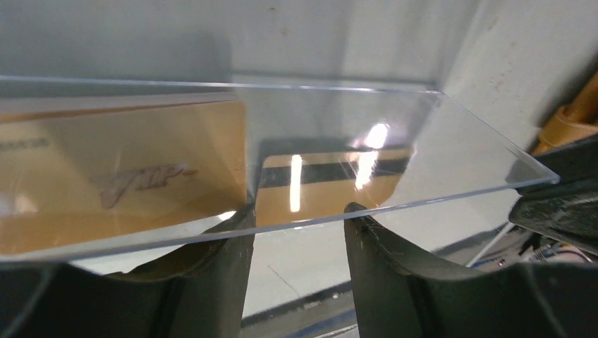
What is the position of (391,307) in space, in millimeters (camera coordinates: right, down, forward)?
(21, 33, 71)

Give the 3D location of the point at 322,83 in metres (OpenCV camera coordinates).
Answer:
(0.008, -0.034, 0.119)

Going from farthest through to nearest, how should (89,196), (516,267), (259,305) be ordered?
1. (259,305)
2. (89,196)
3. (516,267)

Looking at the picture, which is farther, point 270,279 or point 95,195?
point 270,279

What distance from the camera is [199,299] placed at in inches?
2.76

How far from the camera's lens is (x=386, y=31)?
0.370 ft

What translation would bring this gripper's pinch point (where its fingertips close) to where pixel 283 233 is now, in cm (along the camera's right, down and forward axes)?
(-0.9, 1.9, 3.3)

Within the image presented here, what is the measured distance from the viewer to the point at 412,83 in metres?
0.135

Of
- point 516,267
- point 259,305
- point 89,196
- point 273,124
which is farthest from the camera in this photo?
point 259,305

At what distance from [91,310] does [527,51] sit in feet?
0.631

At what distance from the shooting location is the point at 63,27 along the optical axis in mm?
78

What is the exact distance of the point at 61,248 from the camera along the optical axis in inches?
3.33

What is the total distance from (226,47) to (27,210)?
7.2 cm

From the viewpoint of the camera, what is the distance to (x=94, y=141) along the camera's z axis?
0.085 metres

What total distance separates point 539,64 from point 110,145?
200 mm

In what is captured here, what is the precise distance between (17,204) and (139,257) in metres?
0.081

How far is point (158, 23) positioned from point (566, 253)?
1.945ft

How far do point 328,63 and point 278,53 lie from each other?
0.066 feet

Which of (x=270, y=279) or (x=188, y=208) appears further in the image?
(x=270, y=279)

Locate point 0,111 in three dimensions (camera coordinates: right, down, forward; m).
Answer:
(-0.077, -0.015, 0.077)

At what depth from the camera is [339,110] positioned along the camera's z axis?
12.8 cm

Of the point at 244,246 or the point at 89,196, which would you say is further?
the point at 244,246

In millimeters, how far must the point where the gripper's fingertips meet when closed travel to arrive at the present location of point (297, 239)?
51

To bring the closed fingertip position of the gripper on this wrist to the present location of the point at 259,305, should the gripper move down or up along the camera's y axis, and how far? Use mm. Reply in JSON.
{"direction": "down", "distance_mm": 91}

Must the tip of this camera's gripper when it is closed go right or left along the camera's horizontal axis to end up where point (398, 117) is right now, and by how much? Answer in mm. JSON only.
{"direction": "right", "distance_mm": 47}

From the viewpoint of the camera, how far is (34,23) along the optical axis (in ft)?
0.250

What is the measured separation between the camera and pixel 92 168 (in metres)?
0.086
